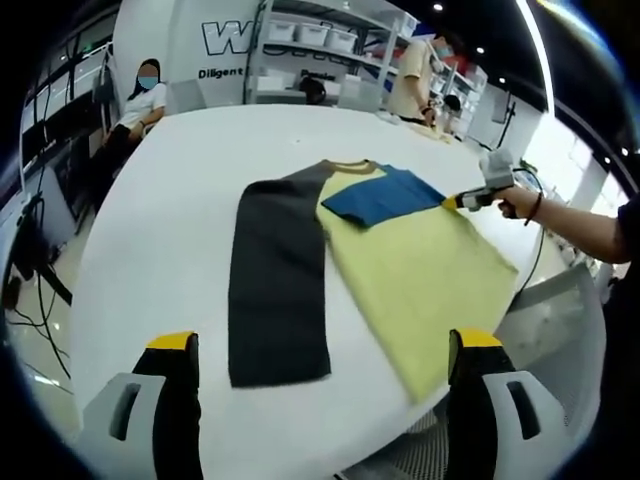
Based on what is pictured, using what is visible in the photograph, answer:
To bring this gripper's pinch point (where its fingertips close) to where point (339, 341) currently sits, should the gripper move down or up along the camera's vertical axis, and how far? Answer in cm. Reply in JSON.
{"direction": "down", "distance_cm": 4.7}

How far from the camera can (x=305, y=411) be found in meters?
0.133

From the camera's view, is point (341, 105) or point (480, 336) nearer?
point (480, 336)

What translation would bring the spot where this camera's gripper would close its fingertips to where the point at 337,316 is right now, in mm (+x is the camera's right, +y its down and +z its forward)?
(15, 27, 82)

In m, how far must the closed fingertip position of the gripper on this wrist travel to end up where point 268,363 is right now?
0.081

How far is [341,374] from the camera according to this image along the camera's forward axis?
6.42 inches

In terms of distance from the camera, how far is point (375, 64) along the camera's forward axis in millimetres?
1816

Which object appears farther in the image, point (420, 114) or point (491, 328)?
point (420, 114)

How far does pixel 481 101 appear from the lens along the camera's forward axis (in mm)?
3155

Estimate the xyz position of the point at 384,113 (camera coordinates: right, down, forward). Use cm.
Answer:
(36.3, -77.6, 110.4)

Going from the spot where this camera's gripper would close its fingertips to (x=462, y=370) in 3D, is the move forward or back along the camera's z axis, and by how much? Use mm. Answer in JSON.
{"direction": "back", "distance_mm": 65}

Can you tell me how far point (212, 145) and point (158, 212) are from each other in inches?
10.73

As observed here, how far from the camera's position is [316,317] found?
0.200 m

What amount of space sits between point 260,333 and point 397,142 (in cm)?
80.9

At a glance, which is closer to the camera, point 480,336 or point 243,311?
point 480,336

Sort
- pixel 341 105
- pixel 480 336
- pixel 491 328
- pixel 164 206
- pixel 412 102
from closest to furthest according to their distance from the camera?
pixel 480 336
pixel 491 328
pixel 164 206
pixel 412 102
pixel 341 105

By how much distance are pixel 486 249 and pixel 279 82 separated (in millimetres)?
2190

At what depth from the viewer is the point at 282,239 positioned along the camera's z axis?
0.262m

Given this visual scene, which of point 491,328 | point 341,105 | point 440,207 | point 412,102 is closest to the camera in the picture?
point 491,328

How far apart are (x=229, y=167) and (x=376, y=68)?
3.249 m

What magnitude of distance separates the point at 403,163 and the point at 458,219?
0.250m

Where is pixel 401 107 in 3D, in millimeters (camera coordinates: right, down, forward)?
(575, -999, 1304)

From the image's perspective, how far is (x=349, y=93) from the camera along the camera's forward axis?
6.636 ft

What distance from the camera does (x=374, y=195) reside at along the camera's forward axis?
1.213 ft

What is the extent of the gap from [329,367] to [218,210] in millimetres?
252

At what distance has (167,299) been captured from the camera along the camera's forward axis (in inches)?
6.81

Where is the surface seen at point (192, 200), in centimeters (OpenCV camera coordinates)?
(-21.1, -6.3, 28.7)
